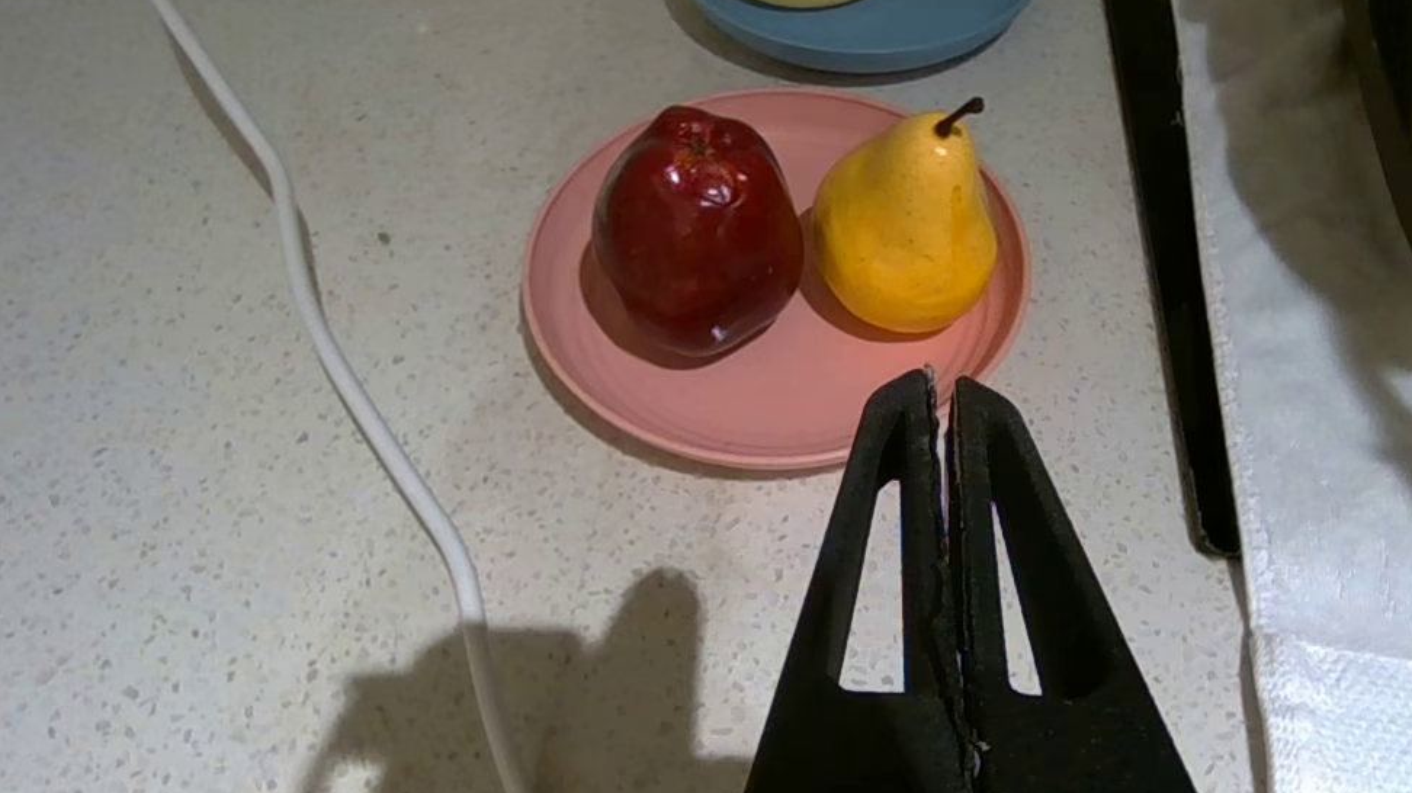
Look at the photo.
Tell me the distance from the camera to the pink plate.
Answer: Approximately 33.5 cm.
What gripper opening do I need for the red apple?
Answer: Approximately 6.5 cm.
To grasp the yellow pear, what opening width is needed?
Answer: Approximately 6.1 cm.
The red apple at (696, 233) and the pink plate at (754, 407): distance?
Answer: Approximately 7.0 cm.
